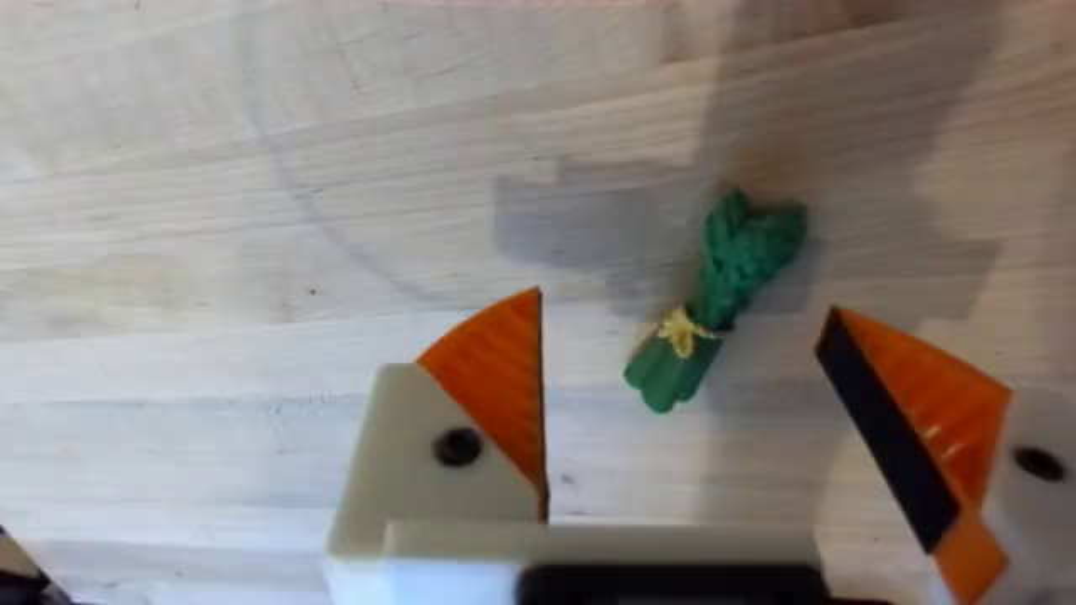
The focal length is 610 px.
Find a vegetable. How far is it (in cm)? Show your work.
Position in the image: (712, 303)
Opposite edges: (657, 412), (768, 205)
Apparent size = sqrt((768 - 657)^2 + (412 - 205)^2) = 235 px
Physical size ≈ 9.4 cm
Distance = focal length * physical size / apparent size = 610 * 9.4 / 235 = 24.4 cm
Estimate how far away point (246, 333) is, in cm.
32.2
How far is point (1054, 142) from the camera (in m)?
0.20
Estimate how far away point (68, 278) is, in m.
0.33
